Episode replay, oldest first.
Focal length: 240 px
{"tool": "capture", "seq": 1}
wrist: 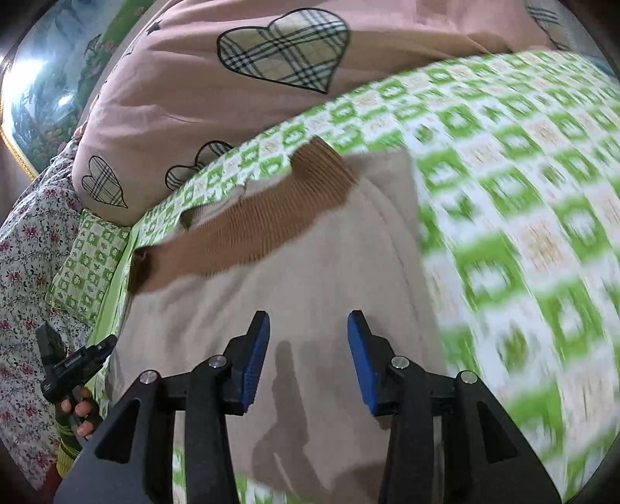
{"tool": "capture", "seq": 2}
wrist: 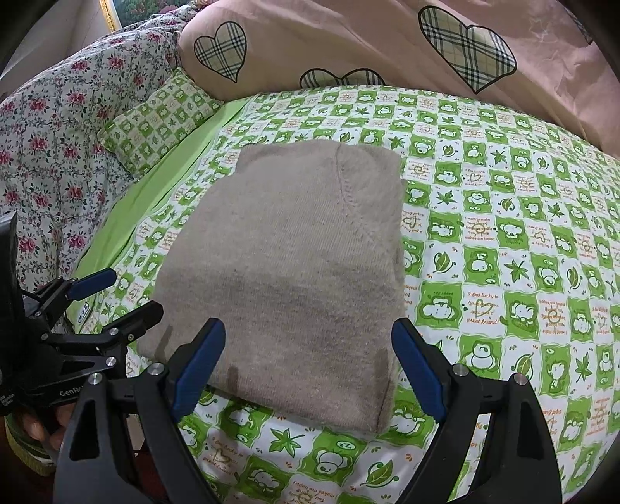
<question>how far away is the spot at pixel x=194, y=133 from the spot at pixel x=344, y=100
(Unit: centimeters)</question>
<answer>40.2</answer>
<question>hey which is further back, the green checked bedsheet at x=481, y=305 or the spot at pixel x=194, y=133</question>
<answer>spot at pixel x=194, y=133</answer>
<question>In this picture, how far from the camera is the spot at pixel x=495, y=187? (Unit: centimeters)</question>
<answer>22.3</answer>
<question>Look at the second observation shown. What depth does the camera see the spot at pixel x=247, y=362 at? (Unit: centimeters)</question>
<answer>15.2</answer>
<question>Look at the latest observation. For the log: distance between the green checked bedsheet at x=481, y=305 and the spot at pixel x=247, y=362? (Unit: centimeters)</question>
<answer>18.7</answer>
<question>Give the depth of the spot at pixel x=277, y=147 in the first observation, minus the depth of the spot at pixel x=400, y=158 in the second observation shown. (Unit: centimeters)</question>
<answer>8.0</answer>
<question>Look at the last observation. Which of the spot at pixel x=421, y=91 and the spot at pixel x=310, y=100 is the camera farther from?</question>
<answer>spot at pixel x=310, y=100</answer>
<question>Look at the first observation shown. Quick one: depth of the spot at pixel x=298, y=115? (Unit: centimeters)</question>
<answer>31.8</answer>
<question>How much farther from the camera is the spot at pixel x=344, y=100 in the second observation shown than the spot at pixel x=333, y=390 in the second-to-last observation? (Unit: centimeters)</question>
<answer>27.4</answer>
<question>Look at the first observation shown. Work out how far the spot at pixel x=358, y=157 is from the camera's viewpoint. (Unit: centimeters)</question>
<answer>19.5</answer>
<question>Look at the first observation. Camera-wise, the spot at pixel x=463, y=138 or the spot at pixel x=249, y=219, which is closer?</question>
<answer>spot at pixel x=463, y=138</answer>
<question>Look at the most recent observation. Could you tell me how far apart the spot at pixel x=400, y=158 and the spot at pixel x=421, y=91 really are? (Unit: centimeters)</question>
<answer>27.0</answer>
